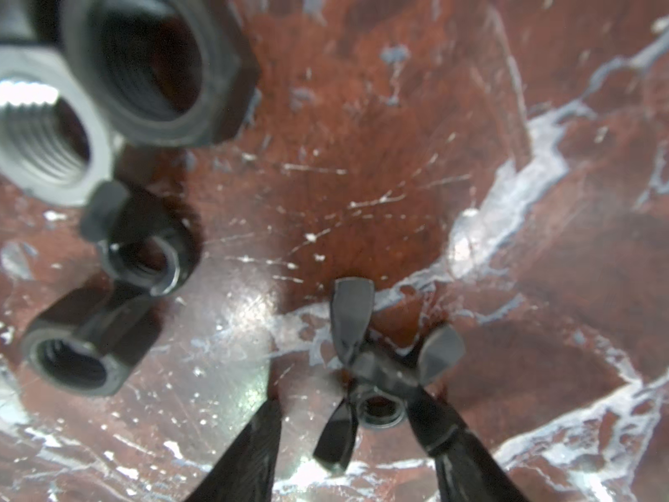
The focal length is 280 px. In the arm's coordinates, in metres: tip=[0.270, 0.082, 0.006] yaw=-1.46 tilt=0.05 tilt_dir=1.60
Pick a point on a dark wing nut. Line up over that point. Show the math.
Dark wing nut: at (126, 218)
Going straight down, the gripper lands at: (348, 414)
Error right in the picture ≈ -0.040 m
Error up in the picture ≈ 0.069 m
Picture right, in the arm's axes = (cos(yaw), sin(yaw)) = (cos(-1.46), sin(-1.46)) = (0.111, -0.994)
Picture up, in the arm's axes = (-sin(yaw), cos(yaw)) = (0.994, 0.111)
Move = error right · picture right + error up · picture up = -0.040 · (0.111, -0.994) + 0.069 · (0.994, 0.111) = (0.064, 0.047) m
Target = tip + move = (0.270, 0.082) + (0.064, 0.047) = (0.334, 0.129) m
Length of the move = √(0.064² + 0.047²) = 0.079 m
Already lined up (within 0.02 m)? 0.079 ≥ 0.02, so no
